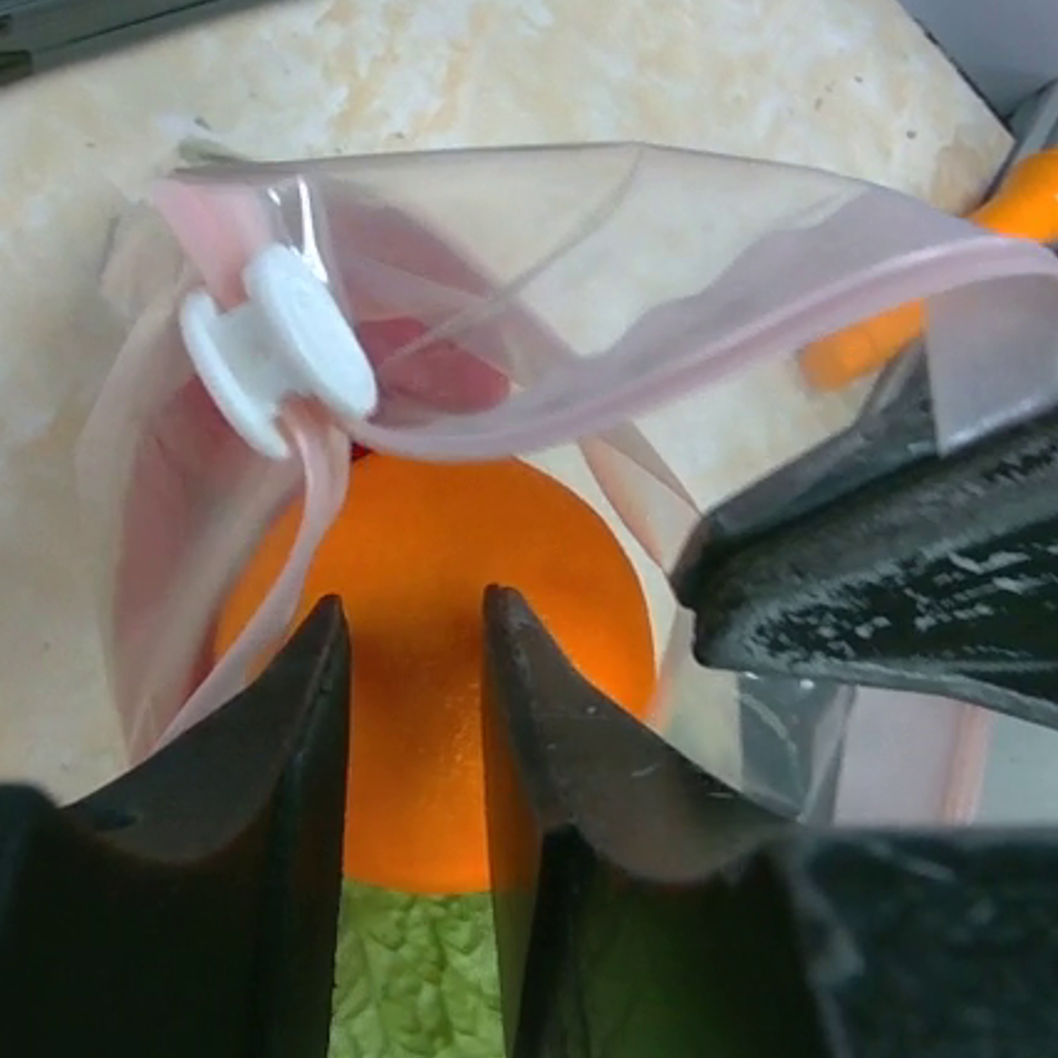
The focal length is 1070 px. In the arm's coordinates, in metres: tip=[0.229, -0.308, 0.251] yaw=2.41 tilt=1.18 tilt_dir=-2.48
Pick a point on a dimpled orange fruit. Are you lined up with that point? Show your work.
Dimpled orange fruit: pixel (452, 526)
Going straight down, the gripper lands at: (421, 615)
Gap right in the picture ≈ 0.000 m
Gap up in the picture ≈ 0.011 m
Picture right, in the arm's axes = (cos(yaw), sin(yaw)) = (cos(2.41), sin(2.41)) = (-0.744, 0.668)
Picture up, in the arm's axes = (-sin(yaw), cos(yaw)) = (-0.668, -0.744)
Move = gap right * picture right + gap up * picture up = 0.000 * (-0.744, 0.668) + 0.011 * (-0.668, -0.744) = (-0.007, -0.008) m
Target = tip + move = (0.229, -0.308) + (-0.007, -0.008) = (0.222, -0.316) m
Length of the move = sqrt((-0.007)^2 + (-0.008)^2) = 0.011 m
Lined up (within 0.02 m)? 0.011 < 0.02, so yes
